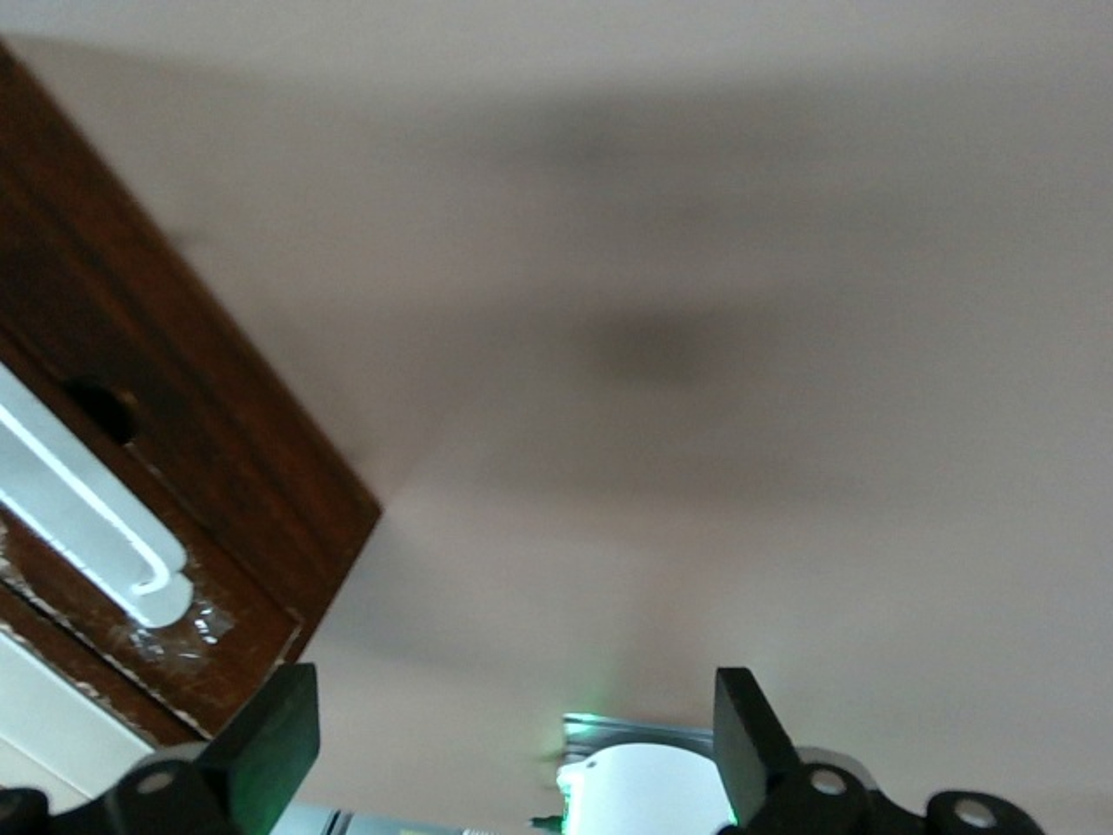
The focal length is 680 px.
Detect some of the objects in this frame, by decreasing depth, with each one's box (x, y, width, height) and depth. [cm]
dark brown wooden furniture: [0, 50, 379, 695]; 35.0 cm
white plastic strip: [0, 364, 193, 264]; 29.6 cm

